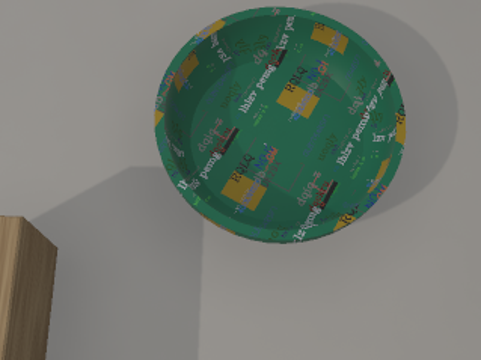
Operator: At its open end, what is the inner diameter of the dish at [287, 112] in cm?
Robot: 11
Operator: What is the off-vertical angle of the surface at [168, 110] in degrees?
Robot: 14
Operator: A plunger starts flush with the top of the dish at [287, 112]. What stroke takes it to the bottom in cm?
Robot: 3
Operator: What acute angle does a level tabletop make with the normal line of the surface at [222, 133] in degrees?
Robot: 90
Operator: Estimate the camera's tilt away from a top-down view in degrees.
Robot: 17
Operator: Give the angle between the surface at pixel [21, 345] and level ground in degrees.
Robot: 90
